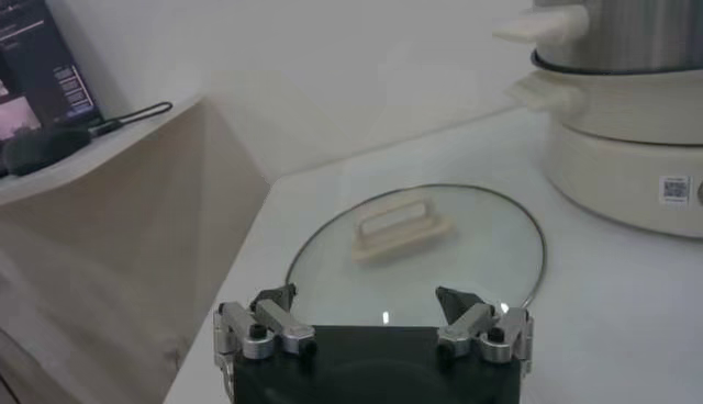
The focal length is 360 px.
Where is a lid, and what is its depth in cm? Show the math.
Location: (462, 253)
Opposite edges: (298, 255), (545, 255)
Apparent size = 545 - 298 = 247 px
Real size ≈ 27.8 cm
Depth = focal length · real size / apparent size = 360 · 27.8 / 247 = 40.5 cm
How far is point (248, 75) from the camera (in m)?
0.640
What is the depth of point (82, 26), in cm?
61.1
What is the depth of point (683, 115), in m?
0.249
